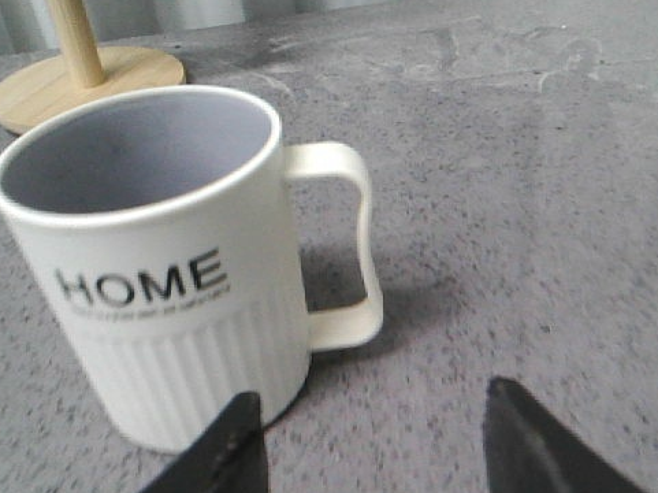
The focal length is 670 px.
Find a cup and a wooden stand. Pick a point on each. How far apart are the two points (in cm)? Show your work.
Cup: pixel (136, 292), depth ≈ 18.2 cm
Wooden stand: pixel (88, 73), depth ≈ 44.7 cm
Offset across the image ≈ 17.7 cm
Depth offset = 44.7 - 18.2 = 26.5 cm
Total distance = √(offset across the image² + depth offset²) = √(17.7² + 26.5²) = 31.9 cm
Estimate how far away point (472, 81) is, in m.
0.454
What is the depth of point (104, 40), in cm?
58.8
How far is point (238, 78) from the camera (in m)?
0.483
